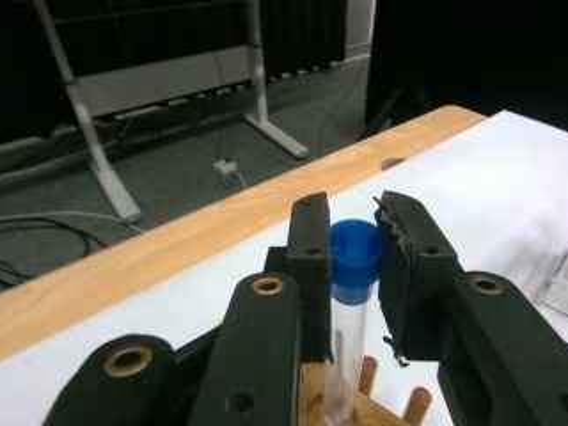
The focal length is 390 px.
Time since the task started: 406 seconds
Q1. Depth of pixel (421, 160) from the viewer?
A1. Its depth is about 0.494 m.

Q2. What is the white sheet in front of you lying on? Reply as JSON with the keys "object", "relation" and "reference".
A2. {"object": "white sheet", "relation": "on", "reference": "wooden table"}

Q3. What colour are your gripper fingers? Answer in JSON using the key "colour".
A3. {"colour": "black"}

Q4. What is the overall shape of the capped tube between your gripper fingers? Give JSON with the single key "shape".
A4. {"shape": "cylindrical"}

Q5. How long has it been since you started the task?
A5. It has been 406 seconds since I started the task.

